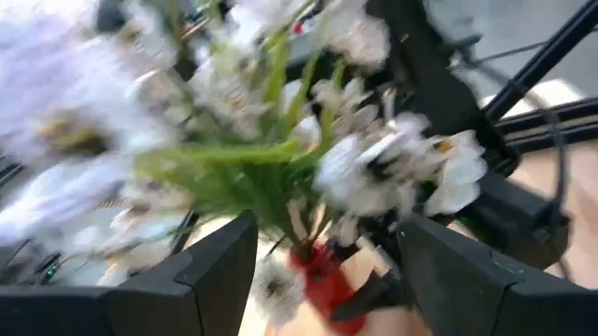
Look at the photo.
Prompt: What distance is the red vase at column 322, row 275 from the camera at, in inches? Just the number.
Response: 11.1

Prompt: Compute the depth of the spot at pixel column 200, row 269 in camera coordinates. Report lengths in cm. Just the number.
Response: 6.4

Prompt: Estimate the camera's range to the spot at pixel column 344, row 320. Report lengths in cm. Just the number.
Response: 29.7

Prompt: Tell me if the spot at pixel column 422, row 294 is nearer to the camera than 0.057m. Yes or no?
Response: no

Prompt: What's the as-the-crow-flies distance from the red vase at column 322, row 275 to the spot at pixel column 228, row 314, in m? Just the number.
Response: 0.219

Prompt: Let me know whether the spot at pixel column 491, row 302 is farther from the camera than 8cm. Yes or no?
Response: no

